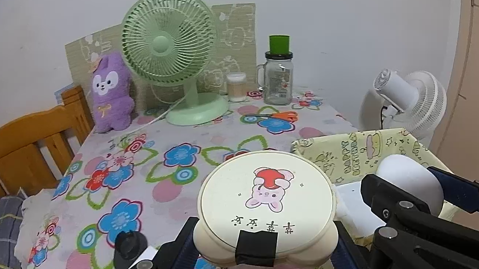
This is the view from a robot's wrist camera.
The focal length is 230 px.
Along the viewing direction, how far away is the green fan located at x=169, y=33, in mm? 351 millimetres
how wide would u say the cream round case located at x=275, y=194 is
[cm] 7.0 centimetres
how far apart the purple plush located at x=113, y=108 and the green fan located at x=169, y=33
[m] 0.281 metres
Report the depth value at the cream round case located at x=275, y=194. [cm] 11.7 centimetres
